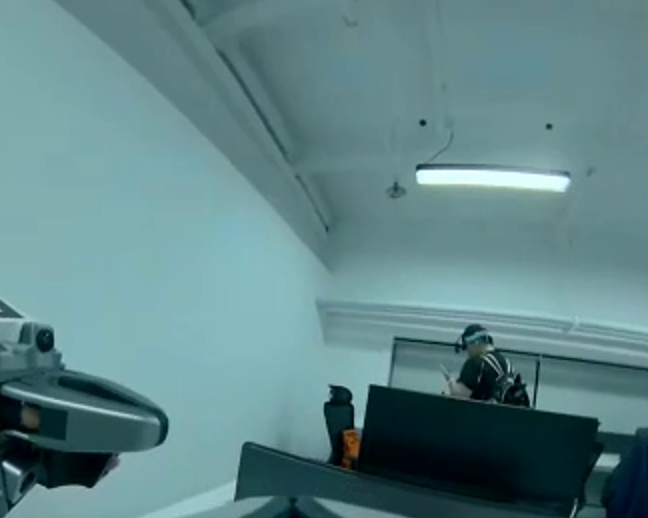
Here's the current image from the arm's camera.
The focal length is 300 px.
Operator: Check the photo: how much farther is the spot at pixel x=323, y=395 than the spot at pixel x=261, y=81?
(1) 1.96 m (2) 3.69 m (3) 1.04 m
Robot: (3)
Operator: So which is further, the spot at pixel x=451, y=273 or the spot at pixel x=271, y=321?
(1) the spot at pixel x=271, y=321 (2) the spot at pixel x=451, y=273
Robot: (2)
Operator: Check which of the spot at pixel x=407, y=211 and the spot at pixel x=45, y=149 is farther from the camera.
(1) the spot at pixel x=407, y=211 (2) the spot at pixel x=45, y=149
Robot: (1)
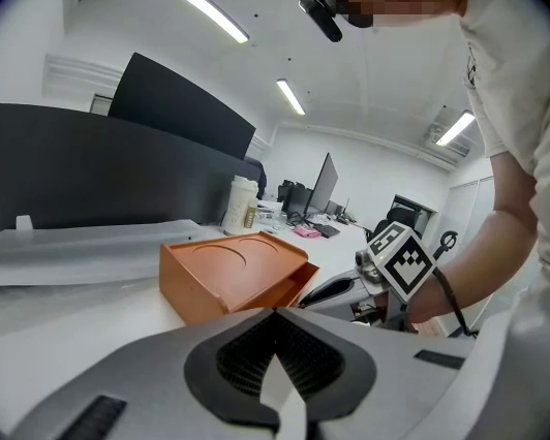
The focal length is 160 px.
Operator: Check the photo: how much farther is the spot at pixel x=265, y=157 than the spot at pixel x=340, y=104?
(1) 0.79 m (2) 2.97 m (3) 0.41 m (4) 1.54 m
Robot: (4)
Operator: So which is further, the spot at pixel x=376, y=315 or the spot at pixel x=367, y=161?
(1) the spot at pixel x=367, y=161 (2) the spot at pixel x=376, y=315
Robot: (1)
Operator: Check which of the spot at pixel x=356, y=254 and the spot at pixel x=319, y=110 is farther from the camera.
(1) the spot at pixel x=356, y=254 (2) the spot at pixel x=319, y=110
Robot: (2)
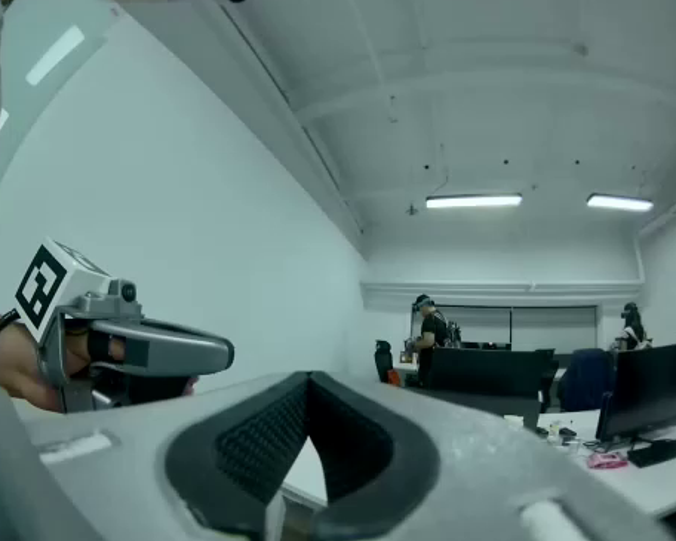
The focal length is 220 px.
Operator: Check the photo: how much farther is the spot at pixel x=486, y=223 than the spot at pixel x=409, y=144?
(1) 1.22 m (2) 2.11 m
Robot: (1)
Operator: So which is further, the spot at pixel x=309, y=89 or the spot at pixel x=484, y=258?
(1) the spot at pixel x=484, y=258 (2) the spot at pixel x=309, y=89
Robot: (1)
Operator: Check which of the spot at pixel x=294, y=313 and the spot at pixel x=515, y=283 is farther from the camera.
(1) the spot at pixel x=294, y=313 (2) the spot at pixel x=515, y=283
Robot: (2)
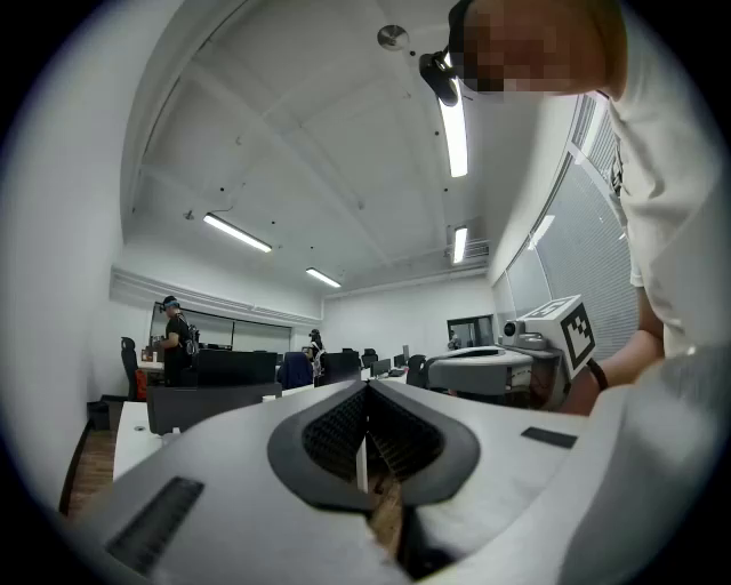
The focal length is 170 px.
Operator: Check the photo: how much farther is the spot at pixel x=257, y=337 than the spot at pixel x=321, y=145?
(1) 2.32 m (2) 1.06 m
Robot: (1)
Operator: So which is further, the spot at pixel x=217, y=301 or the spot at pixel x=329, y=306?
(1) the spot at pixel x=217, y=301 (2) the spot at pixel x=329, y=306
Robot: (2)
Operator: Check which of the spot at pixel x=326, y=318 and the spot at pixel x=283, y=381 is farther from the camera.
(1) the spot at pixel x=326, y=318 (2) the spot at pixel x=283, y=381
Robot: (1)
